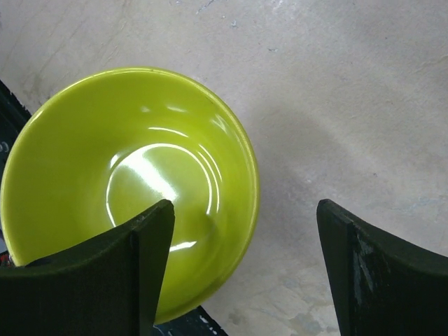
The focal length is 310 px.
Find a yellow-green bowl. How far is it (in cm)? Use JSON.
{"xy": [134, 140], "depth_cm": 16.5}
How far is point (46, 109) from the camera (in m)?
0.13
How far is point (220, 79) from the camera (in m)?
0.25
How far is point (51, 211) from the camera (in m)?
0.15
